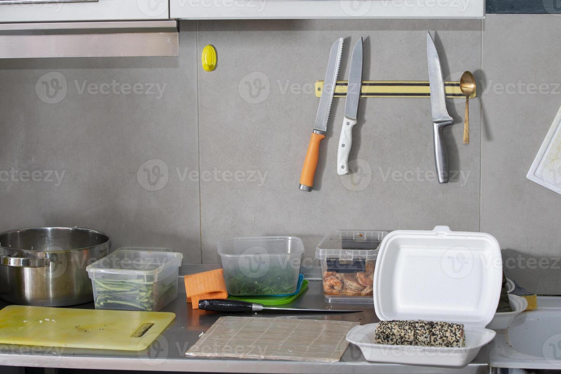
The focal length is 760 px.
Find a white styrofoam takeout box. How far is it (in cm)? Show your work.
Location: (434, 292)
Edge pixels: (367, 359), (491, 236)
Apparent size = sqrt((491 - 367)^2 + (359 - 236)^2) = 175 px
Physical size: about 29.7 cm
Distance = focal length * physical size / apparent size = 760 * 29.7 / 175 = 129.0 cm
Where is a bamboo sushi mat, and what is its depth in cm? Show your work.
Location: (274, 339)
Edge pixels: (185, 353), (345, 340)
Apparent size = sqrt((345 - 185)^2 + (353 - 340)^2) = 161 px
Physical size: about 25.9 cm
Distance = focal length * physical size / apparent size = 760 * 25.9 / 161 = 122.3 cm
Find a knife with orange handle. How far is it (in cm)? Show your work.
Location: (321, 117)
Edge pixels: (304, 190), (340, 37)
Apparent size = sqrt((340 - 304)^2 + (190 - 37)^2) = 157 px
Physical size: about 30.8 cm
Distance = focal length * physical size / apparent size = 760 * 30.8 / 157 = 149.1 cm
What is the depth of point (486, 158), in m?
1.502
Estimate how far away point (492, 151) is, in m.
1.500
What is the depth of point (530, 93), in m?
1.486
